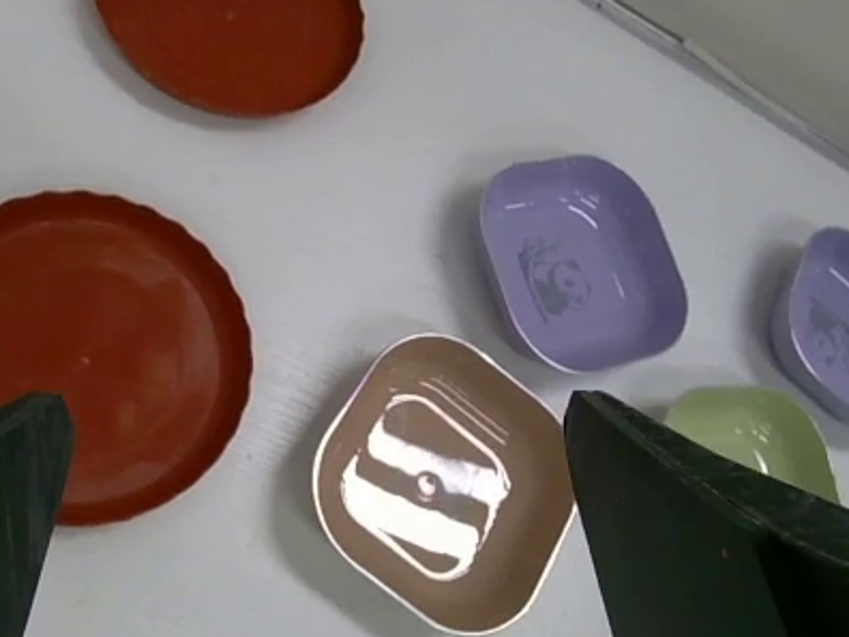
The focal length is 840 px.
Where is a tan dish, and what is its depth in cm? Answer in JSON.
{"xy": [442, 492], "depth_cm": 48.3}
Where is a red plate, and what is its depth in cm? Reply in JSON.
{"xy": [76, 294], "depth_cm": 44.0}
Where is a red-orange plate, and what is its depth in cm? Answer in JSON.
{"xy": [228, 3], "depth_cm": 53.3}
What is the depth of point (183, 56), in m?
0.51
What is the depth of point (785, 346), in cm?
59.5
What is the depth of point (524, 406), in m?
0.49
